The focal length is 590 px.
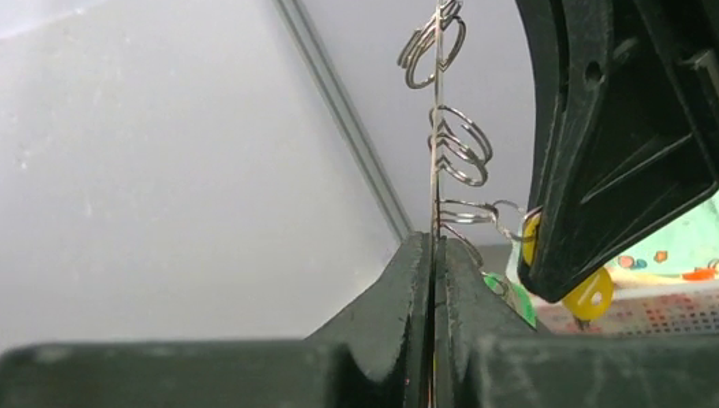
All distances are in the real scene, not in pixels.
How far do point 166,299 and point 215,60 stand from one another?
33.3 cm

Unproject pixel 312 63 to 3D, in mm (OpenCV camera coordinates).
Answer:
(-75, -233, 989)

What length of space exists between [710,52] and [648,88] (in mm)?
24

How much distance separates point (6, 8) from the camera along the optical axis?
26.80 inches

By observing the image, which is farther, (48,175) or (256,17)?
(256,17)

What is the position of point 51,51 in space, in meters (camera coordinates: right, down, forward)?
(-0.344, -0.173, 0.709)

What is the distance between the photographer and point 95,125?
739 mm

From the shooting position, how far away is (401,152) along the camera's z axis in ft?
3.35

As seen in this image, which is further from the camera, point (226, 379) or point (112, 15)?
point (112, 15)

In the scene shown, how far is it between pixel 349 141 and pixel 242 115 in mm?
217

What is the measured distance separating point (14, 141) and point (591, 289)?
654 millimetres

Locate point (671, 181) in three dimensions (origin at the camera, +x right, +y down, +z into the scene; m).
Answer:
(0.116, -0.008, 0.206)

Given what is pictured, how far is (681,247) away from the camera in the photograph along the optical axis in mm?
636

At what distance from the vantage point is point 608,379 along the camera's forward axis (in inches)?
1.24

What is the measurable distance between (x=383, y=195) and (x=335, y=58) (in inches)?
10.23

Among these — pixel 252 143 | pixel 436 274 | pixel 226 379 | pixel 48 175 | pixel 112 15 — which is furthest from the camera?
pixel 252 143

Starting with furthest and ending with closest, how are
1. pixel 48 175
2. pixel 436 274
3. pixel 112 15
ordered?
pixel 112 15 > pixel 48 175 > pixel 436 274

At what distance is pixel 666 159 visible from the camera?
8.04 inches

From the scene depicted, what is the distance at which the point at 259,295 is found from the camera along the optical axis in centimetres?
88.3

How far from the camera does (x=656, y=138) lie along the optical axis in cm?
20.4

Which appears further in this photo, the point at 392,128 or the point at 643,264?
the point at 392,128

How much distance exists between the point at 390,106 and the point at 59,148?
18.89 inches

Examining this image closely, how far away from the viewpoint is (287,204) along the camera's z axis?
937mm
